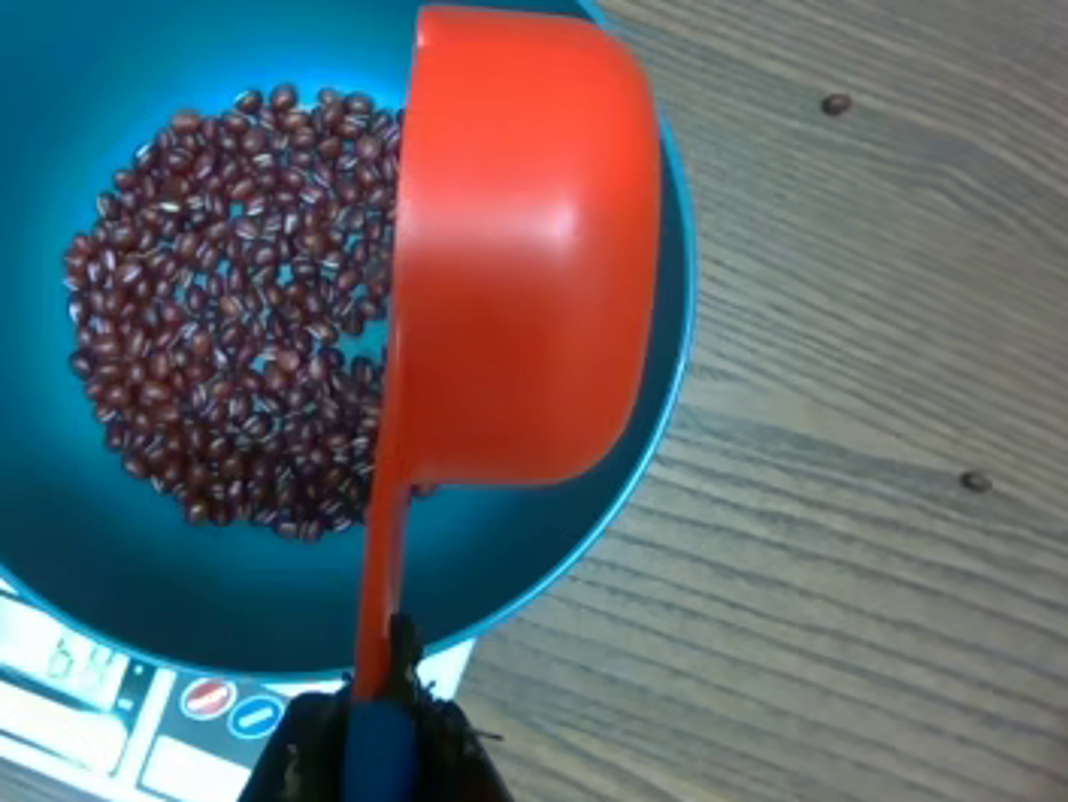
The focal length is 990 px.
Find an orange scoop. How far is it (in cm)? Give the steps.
Position in the image: (527, 161)
Edge pixels: (389, 350), (639, 373)
Size in pixels = √((639 - 389)² + (373 - 350)²) = 251 px
True size ≈ 2.9 cm
Distance from the camera = focal length × true size / size in pixels = 990 × 2.9 / 251 = 11.4 cm
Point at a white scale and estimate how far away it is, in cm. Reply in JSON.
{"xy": [146, 730], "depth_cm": 27.2}
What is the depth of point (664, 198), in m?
0.203
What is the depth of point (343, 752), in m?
0.078
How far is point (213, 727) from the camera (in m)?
0.271
